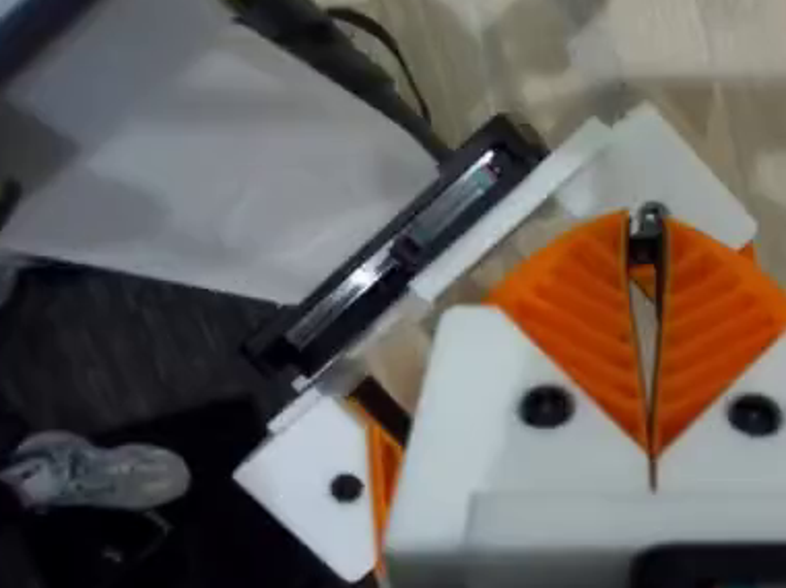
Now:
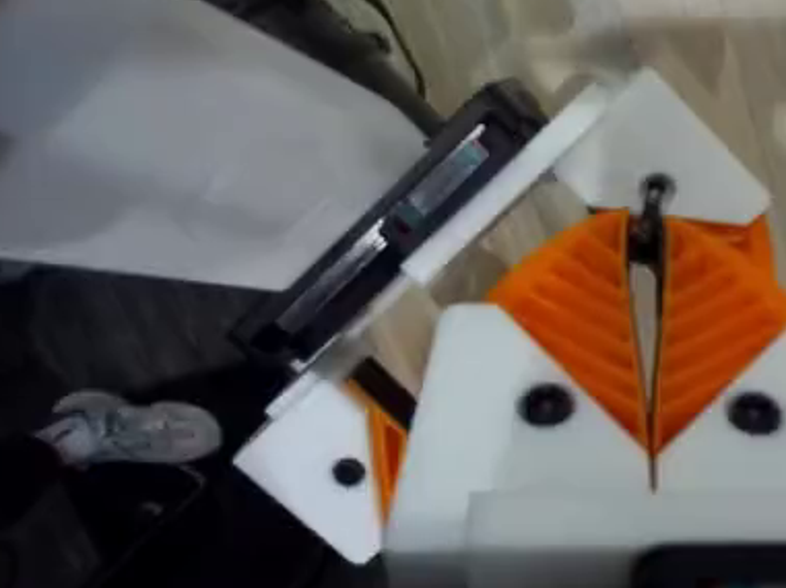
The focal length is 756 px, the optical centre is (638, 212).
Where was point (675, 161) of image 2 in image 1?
[669, 190]
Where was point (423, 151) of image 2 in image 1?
[435, 175]
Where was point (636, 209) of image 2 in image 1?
[634, 226]
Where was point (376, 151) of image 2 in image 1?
[384, 180]
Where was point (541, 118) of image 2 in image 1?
[544, 149]
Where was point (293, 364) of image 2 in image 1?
[296, 382]
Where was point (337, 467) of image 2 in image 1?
[335, 482]
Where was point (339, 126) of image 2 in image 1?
[362, 150]
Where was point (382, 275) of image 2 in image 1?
[388, 294]
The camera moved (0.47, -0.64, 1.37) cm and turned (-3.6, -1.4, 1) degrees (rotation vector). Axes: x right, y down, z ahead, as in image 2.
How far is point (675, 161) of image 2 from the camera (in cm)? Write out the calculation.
Same point in image 1: (669, 190)
Lens distortion: small
Without the rotation = (669, 190) rotated by (3.6, 1.4, -1) degrees = (687, 142)
Parallax in y = 142 - 161 = -19 px
Pixels from centre = 142 - 212 = -70 px
Depth = (focal length · move down - pixels from centre · move ahead) / parallax = (756 · (-0.64) - (-70) · 1.37) / (-19) = (-483.84 - (-95.9)) / (-19) = -387.94 / (-19) = 20.4 cm
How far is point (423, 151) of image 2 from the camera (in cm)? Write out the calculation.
Same point in image 1: (435, 175)
Lens distortion: small
Without the rotation = (435, 175) rotated by (3.6, 1.4, -1) degrees = (453, 131)
Parallax in x = 453 - 423 = 30 px
Pixels from centre = 453 - 638 = -185 px
Depth = (focal length · move right - pixels from centre · move ahead) / parallax = (756 · 0.47 - (-185) · 1.37) / 30 = (355.32 - (-253.45)) / 30 = 608.77 / 30 = 20.3 cm
